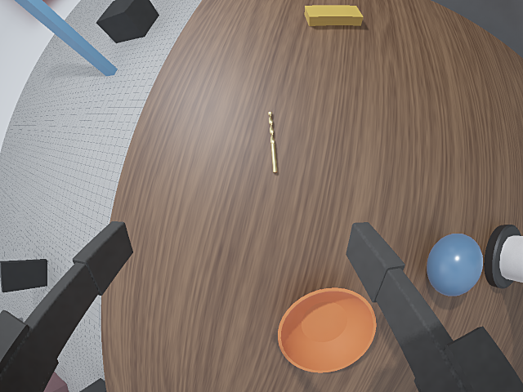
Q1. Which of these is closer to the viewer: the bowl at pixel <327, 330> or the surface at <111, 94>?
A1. The bowl at pixel <327, 330>

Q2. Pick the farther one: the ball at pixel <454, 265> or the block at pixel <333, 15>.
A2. The block

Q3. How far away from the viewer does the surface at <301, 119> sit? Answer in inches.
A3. About 9.5 inches

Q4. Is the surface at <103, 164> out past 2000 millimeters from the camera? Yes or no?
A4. No

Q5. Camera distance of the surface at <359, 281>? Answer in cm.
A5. About 20.9 centimeters

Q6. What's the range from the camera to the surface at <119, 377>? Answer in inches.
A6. About 8.9 inches

